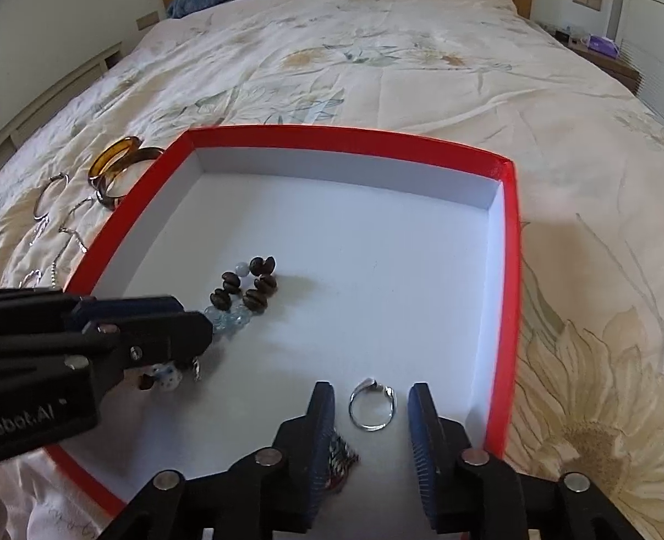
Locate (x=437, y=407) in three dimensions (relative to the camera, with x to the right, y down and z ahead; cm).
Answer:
(4.1, 5.4, 12.1)

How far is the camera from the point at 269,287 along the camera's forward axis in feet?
0.530

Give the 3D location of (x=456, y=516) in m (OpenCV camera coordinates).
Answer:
(0.027, 0.055, 0.057)

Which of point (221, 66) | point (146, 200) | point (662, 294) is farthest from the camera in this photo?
point (221, 66)

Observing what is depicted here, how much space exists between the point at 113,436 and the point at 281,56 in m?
0.497

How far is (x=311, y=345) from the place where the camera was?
0.145 metres

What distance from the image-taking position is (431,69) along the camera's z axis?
0.323 meters

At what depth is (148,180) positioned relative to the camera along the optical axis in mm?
185

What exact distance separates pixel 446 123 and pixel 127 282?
24.5cm

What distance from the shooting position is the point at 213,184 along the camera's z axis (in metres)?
0.224

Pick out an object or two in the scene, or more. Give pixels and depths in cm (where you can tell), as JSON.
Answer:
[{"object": "white floor", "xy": [436, 287], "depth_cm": 15.4}, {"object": "silver ring", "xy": [372, 405]}]

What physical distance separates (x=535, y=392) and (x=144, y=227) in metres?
0.228

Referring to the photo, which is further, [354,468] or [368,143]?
[368,143]

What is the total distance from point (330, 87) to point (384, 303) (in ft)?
0.821

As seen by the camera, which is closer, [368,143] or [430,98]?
[368,143]

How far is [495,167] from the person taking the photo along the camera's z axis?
0.511 feet

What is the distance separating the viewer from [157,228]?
0.658 ft

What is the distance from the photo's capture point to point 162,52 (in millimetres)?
843
